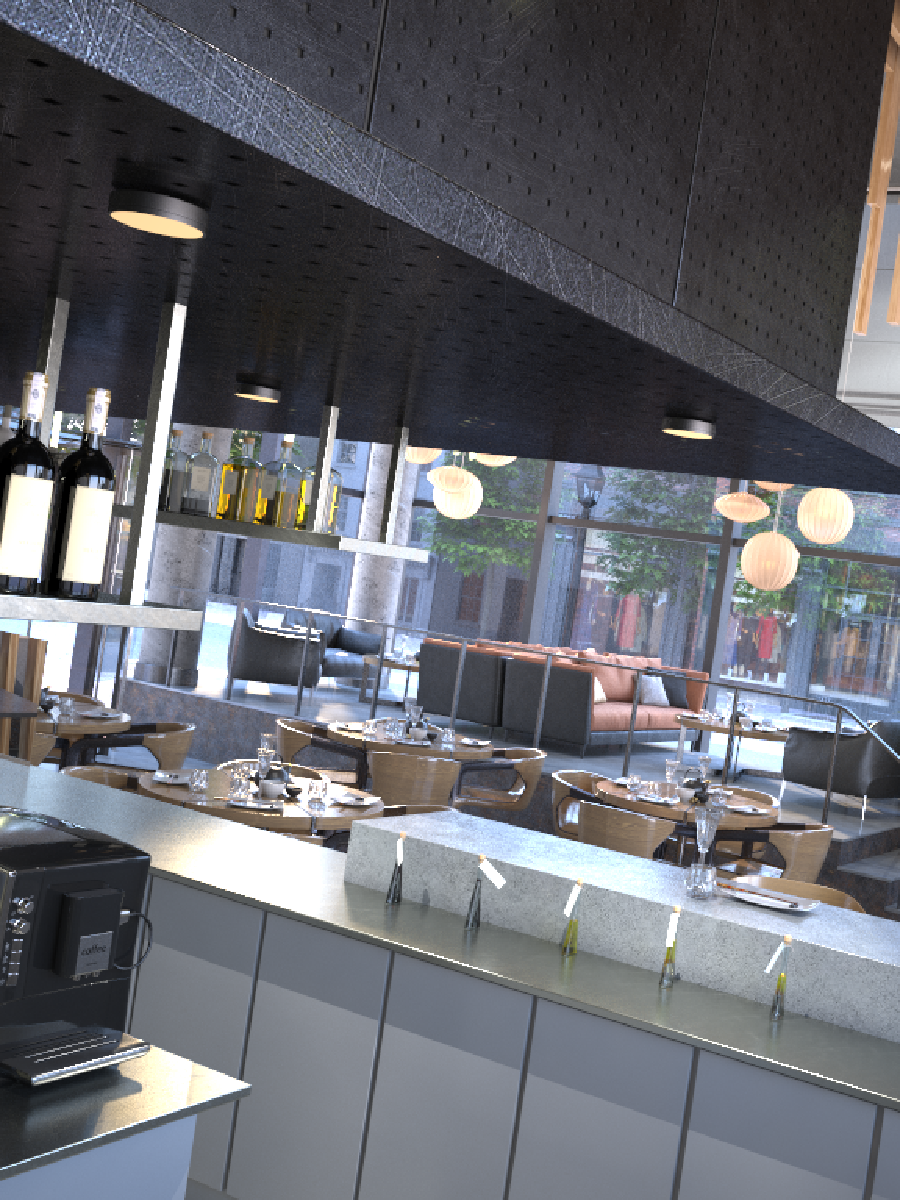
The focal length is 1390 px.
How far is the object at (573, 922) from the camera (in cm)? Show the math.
Opposite edges: (576, 880), (570, 955)
Physical span ≈ 20.3 cm
Span in the image = √((576 − 570)² + (955 − 880)²) = 75 px
Distance = focal length × physical span / span in the image = 1390 × 20.3 / 75 = 376.2 cm
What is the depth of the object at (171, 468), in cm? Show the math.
Opposite edges: (180, 427), (168, 510)
Physical span ≈ 27.8 cm
Span in the image = √((180 − 168)² + (510 − 427)²) = 84 px
Distance = focal length × physical span / span in the image = 1390 × 27.8 / 84 = 460.0 cm
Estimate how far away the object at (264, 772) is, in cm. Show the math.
Opposite edges: (269, 749), (271, 800)
Physical span ≈ 22.6 cm
Span in the image = √((271 − 269)² + (800 − 749)²) = 51 px
Distance = focal length × physical span / span in the image = 1390 × 22.6 / 51 = 616.0 cm
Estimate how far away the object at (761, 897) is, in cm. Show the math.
Opposite edges: (715, 884), (817, 906)
Physical span ≈ 29.3 cm
Span in the image = √((817 − 715)² + (906 − 884)²) = 104 px
Distance = focal length × physical span / span in the image = 1390 × 29.3 / 104 = 391.6 cm
